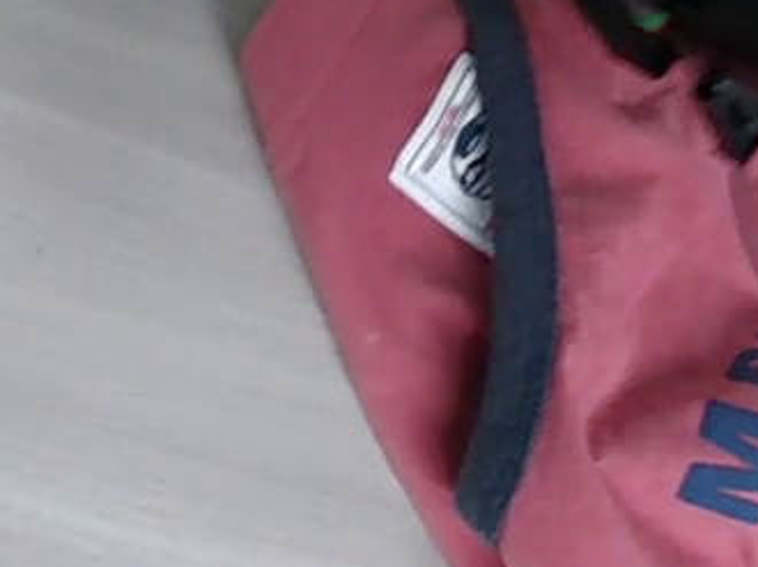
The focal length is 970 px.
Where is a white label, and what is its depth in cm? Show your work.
Pixel: (451, 157)
Opposite edges: (397, 156), (484, 153)
Apparent size = sqrt((484 - 397)^2 + (156 - 153)^2) = 87 px
Actual size: about 2.3 cm
Depth = focal length * actual size / apparent size = 970 * 2.3 / 87 = 25.6 cm
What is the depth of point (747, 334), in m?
0.252
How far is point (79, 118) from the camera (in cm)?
22.5
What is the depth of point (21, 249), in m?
0.220
